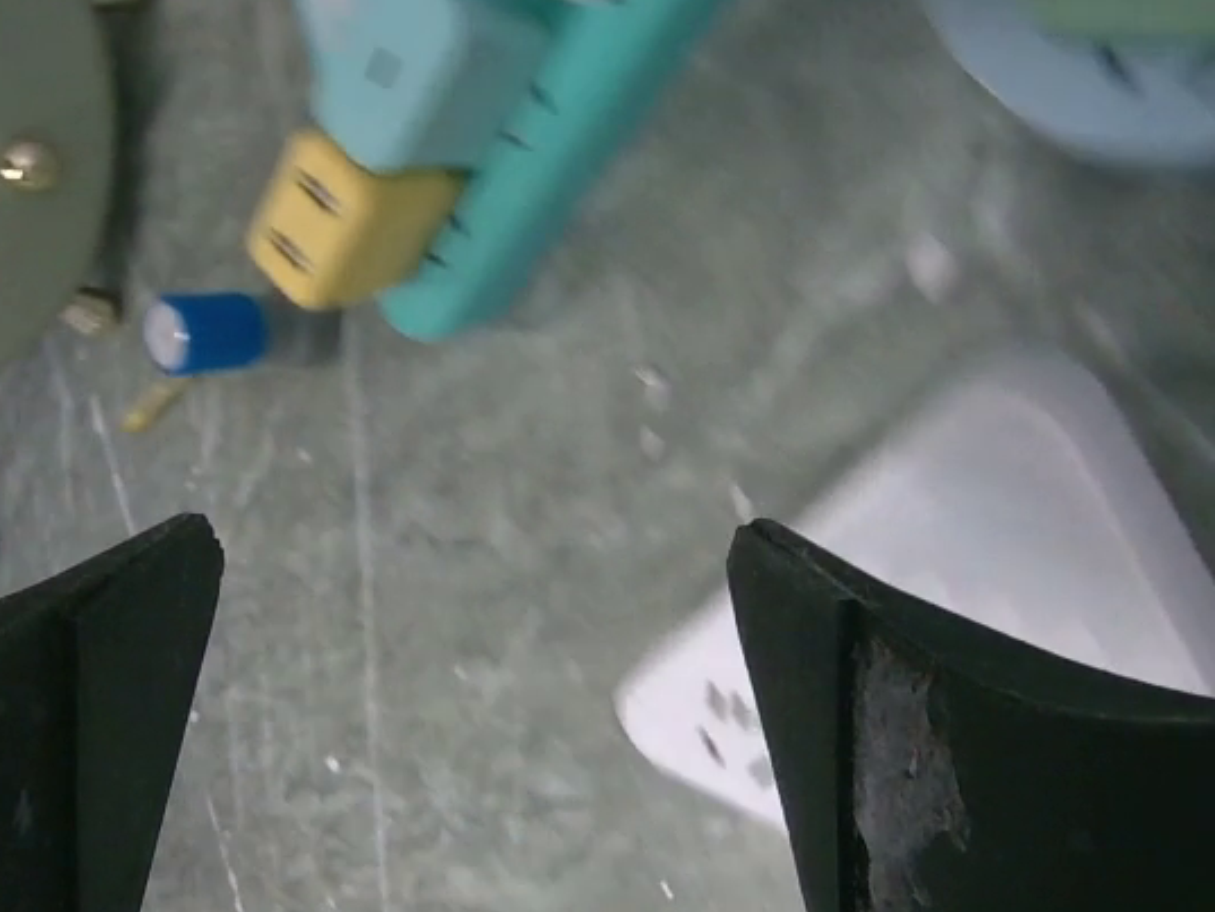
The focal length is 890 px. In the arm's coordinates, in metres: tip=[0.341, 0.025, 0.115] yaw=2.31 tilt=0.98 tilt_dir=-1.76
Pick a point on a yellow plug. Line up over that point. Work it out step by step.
Yellow plug: pixel (331, 222)
Spot straight below the gripper: (771, 444)
Offset right in the picture ≈ -0.078 m
Offset up in the picture ≈ 0.054 m
Picture right, in the arm's axes = (cos(yaw), sin(yaw)) = (cos(2.31), sin(2.31)) = (-0.674, 0.739)
Picture up, in the arm's axes = (-sin(yaw), cos(yaw)) = (-0.739, -0.674)
Move = offset right × picture right + offset up × picture up = -0.078 × (-0.674, 0.739) + 0.054 × (-0.739, -0.674) = (0.013, -0.094) m
Target = tip + move = (0.341, 0.025) + (0.013, -0.094) = (0.354, -0.069) m
Length of the move = √(0.013² + (-0.094)²) = 0.095 m
Lined up to begin with (within 0.02 m)? 0.095 ≥ 0.02, so no
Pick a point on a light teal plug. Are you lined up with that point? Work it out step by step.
Light teal plug: pixel (424, 59)
Spot straight below the gripper: (771, 444)
Offset right in the picture ≈ -0.047 m
Offset up in the picture ≈ 0.088 m
Picture right, in the arm's axes = (cos(yaw), sin(yaw)) = (cos(2.31), sin(2.31)) = (-0.674, 0.739)
Picture up, in the arm's axes = (-sin(yaw), cos(yaw)) = (-0.739, -0.674)
Move = offset right × picture right + offset up × picture up = -0.047 × (-0.674, 0.739) + 0.088 × (-0.739, -0.674) = (-0.033, -0.094) m
Target = tip + move = (0.341, 0.025) + (-0.033, -0.094) = (0.308, -0.069) m
Length of the move = √((-0.033)² + (-0.094)²) = 0.100 m
Lined up (within 0.02 m)? 0.100 ≥ 0.02, so no
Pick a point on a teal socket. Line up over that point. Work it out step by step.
Teal socket: pixel (609, 112)
Spot straight below the gripper: (771, 444)
Offset right in the picture ≈ -0.039 m
Offset up in the picture ≈ 0.084 m
Picture right, in the arm's axes = (cos(yaw), sin(yaw)) = (cos(2.31), sin(2.31)) = (-0.674, 0.739)
Picture up, in the arm's axes = (-sin(yaw), cos(yaw)) = (-0.739, -0.674)
Move = offset right × picture right + offset up × picture up = -0.039 × (-0.674, 0.739) + 0.084 × (-0.739, -0.674) = (-0.036, -0.085) m
Target = tip + move = (0.341, 0.025) + (-0.036, -0.085) = (0.305, -0.060) m
Length of the move = √((-0.036)² + (-0.085)²) = 0.092 m
Lined up to begin with (within 0.02 m)? 0.092 ≥ 0.02, so no
